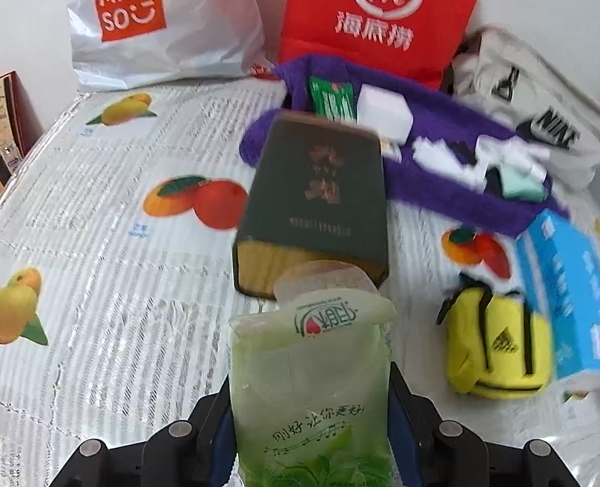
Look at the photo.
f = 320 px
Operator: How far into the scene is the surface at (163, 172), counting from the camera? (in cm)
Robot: around 25 centimetres
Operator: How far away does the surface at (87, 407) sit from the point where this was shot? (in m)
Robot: around 0.13 metres
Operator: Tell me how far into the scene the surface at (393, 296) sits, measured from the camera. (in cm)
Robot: around 21 centimetres
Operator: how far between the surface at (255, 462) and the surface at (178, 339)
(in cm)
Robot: around 11 centimetres
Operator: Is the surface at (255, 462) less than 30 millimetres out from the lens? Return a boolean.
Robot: false
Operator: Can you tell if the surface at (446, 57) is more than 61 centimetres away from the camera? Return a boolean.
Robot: false
